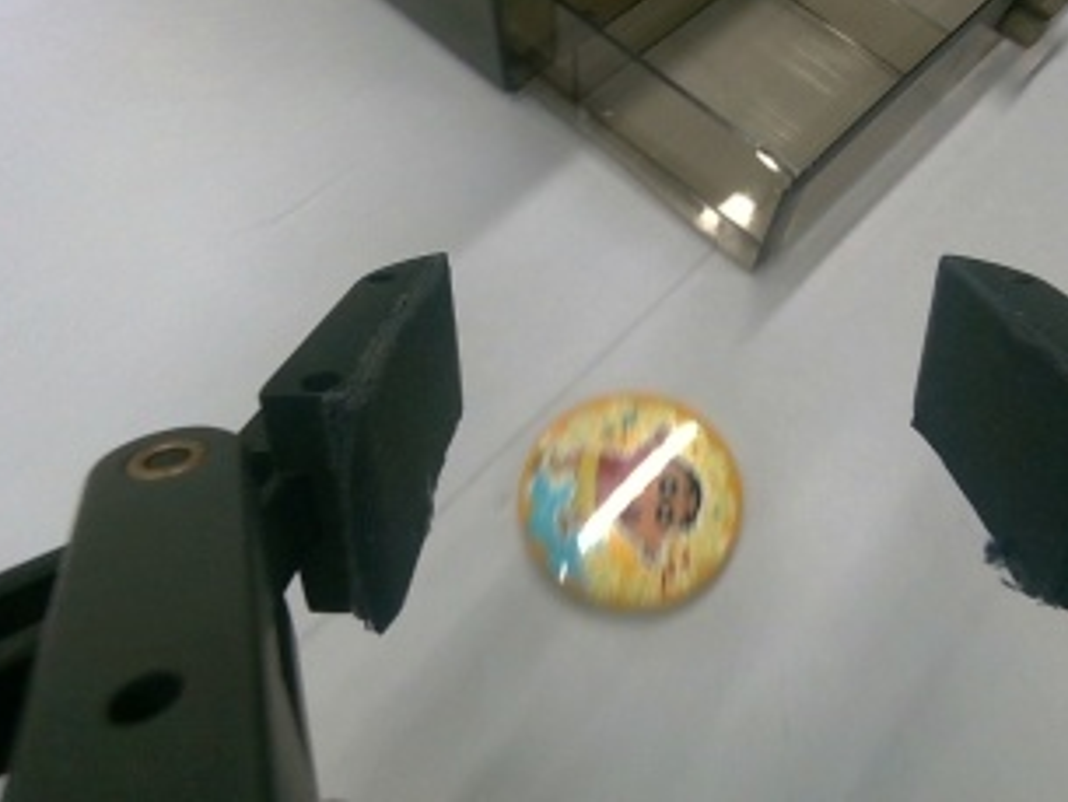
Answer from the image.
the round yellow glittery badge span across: 1.7 inches
